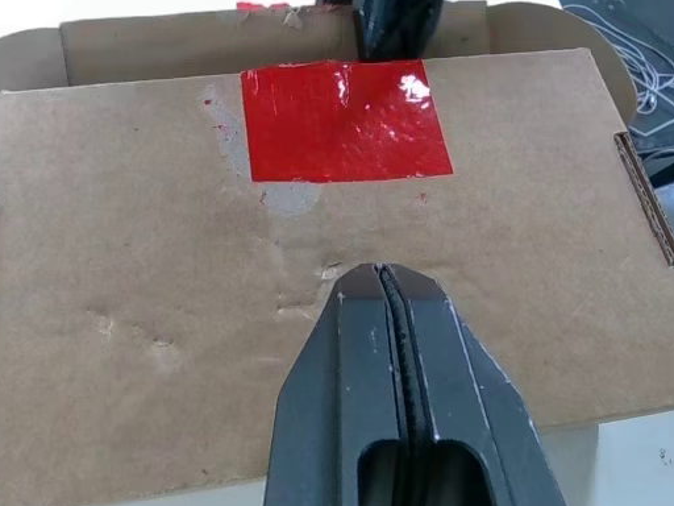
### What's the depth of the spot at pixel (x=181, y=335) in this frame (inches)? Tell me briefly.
The depth of the spot at pixel (x=181, y=335) is 3.4 in.

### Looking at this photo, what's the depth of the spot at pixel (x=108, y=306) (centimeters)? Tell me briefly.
The spot at pixel (x=108, y=306) has a depth from the camera of 9.0 cm.

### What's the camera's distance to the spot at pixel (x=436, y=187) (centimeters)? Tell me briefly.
The depth of the spot at pixel (x=436, y=187) is 10.3 cm.

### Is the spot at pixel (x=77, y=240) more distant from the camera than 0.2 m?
no

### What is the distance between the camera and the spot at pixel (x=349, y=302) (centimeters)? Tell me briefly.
From the lens, the spot at pixel (x=349, y=302) is about 8.6 cm away.

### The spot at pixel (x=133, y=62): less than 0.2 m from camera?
yes

